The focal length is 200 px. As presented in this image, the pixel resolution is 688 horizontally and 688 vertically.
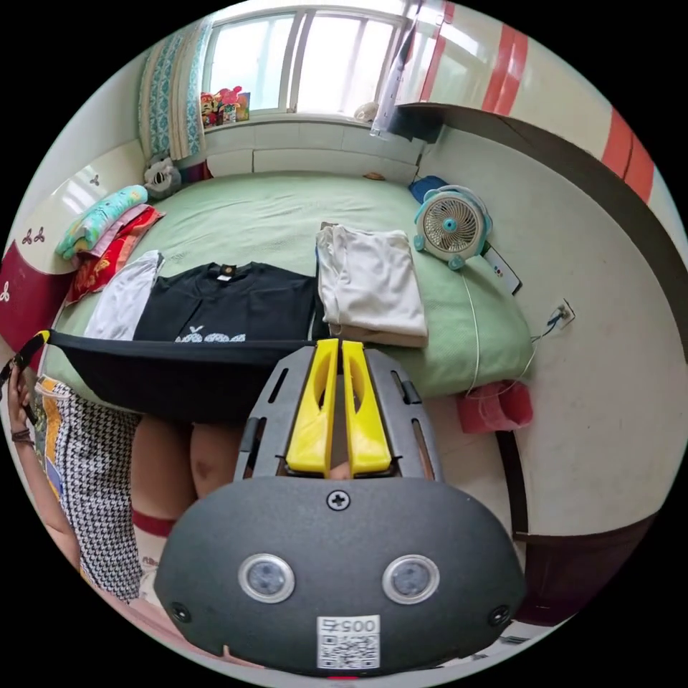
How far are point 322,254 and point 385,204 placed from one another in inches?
30.12

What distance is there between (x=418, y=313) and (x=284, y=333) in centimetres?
30.1

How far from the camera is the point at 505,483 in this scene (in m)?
0.725

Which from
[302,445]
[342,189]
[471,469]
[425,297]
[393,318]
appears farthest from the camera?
[342,189]

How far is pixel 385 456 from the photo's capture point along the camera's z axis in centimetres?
6.2

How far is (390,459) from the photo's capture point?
0.062 m

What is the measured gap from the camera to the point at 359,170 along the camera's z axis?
1.153 meters

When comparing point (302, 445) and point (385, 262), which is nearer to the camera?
point (302, 445)

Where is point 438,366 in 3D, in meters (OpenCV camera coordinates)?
(0.227, 0.042, 0.463)

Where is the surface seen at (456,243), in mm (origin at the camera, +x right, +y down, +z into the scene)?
(387, -373, 587)

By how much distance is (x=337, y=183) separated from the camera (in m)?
1.010

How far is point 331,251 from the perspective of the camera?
41.3 cm

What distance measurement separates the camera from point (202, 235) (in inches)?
22.71

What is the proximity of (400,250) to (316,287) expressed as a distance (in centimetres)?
23.6

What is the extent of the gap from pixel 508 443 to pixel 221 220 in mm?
1724

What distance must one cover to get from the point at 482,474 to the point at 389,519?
1133 millimetres

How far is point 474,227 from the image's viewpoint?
1.708 feet

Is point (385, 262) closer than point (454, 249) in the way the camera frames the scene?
Yes

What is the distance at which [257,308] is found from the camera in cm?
45.4

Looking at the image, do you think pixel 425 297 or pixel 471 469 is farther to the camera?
pixel 471 469

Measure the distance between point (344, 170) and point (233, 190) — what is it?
81.7cm

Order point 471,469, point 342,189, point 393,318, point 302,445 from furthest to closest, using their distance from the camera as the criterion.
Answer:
point 342,189 > point 471,469 > point 393,318 > point 302,445

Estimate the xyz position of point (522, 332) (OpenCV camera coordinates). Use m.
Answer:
(0.636, -0.059, 0.557)
